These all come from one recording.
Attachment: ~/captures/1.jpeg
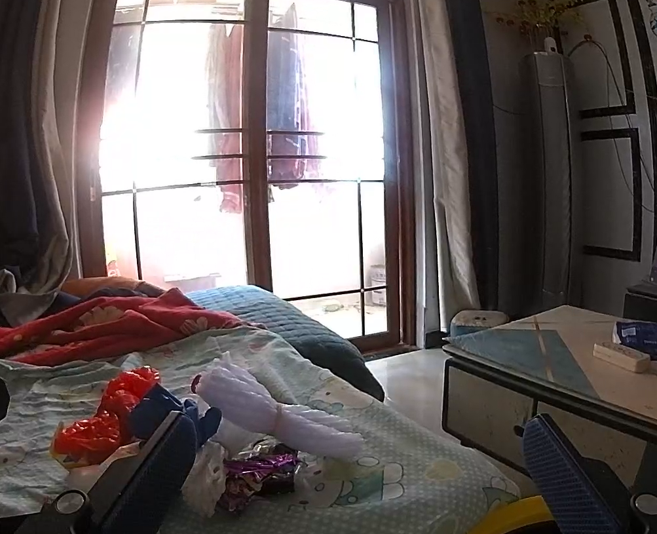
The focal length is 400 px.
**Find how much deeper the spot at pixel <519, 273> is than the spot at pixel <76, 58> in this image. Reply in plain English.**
Relative to the spot at pixel <76, 58>, the spot at pixel <519, 273> is further back by 0.89 m.

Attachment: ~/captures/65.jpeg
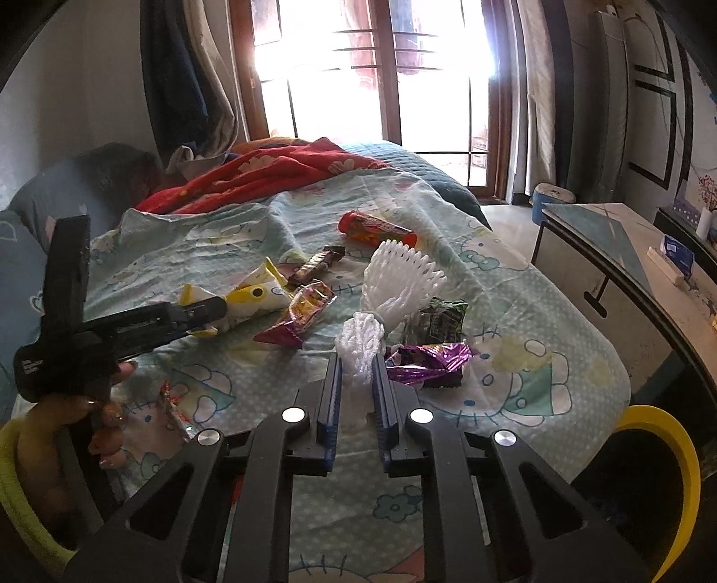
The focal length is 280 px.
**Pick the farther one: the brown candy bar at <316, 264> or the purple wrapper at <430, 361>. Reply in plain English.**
In terms of distance to the camera, between the brown candy bar at <316, 264> and the purple wrapper at <430, 361> the larger belongs to the brown candy bar.

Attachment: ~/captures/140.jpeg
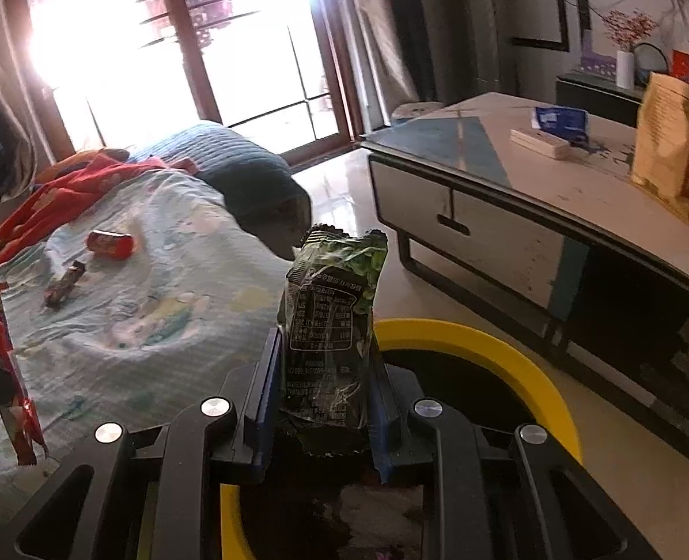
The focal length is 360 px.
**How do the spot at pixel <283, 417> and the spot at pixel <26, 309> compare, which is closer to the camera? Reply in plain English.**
Of the spot at pixel <283, 417> and the spot at pixel <26, 309>, the shallower in depth is the spot at pixel <283, 417>.

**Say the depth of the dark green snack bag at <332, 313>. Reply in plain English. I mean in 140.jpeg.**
The dark green snack bag at <332, 313> sits 0.11 m from the camera.

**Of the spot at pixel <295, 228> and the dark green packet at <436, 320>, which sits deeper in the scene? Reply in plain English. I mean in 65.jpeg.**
Comparing how far the spot at pixel <295, 228> and the dark green packet at <436, 320> are from the camera, the farther is the spot at pixel <295, 228>.

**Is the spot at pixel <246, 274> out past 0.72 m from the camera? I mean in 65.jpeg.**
no

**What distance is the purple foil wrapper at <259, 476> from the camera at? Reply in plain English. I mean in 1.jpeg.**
The purple foil wrapper at <259, 476> lies at roughly 0.27 m from the camera.

